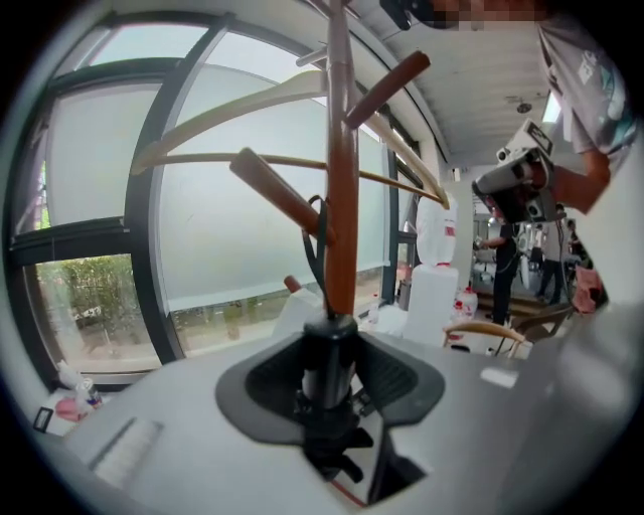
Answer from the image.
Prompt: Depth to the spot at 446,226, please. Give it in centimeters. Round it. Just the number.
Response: 77

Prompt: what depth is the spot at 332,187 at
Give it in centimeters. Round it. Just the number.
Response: 13

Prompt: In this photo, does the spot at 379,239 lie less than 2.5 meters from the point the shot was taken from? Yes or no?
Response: yes

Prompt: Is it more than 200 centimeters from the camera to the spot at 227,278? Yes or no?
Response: no

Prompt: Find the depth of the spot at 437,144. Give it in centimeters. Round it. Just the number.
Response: 177

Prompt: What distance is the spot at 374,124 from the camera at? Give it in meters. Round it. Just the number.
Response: 0.16

